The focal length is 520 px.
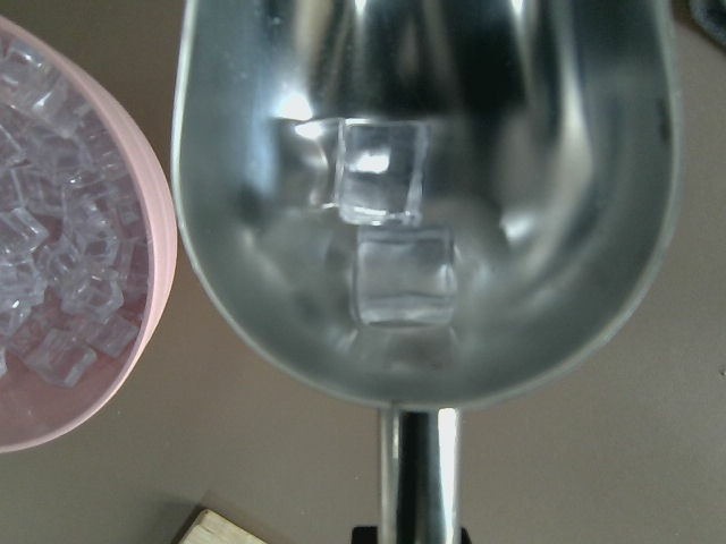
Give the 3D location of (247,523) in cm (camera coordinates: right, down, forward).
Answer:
(-8.0, 17.3, 35.9)

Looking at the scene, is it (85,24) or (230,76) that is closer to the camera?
(230,76)

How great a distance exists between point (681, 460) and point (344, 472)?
0.214 metres

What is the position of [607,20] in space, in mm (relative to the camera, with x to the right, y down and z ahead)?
(84, -87, 182)

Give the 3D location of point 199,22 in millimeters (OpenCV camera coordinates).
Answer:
(-51, -77, 161)

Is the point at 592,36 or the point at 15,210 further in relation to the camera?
the point at 15,210

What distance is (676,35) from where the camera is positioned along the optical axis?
27.3cm

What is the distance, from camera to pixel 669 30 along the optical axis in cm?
26.8

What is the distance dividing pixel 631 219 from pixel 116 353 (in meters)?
0.264

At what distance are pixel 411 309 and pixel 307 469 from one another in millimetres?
223

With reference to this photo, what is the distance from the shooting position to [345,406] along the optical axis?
0.333 metres

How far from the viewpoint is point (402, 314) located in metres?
0.166

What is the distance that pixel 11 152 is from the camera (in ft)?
0.856

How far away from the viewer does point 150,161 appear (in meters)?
0.232

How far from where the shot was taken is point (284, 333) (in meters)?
0.186

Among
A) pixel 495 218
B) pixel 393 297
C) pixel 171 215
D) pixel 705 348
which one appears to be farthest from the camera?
pixel 705 348

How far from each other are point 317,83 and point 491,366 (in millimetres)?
106

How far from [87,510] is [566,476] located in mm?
326

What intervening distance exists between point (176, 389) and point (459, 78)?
265 millimetres

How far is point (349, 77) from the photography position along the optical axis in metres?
0.168

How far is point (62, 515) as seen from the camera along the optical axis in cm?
36.7

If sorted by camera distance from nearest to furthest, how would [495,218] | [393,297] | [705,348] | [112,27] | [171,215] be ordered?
[393,297] < [495,218] < [171,215] < [112,27] < [705,348]

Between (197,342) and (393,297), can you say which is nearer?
(393,297)
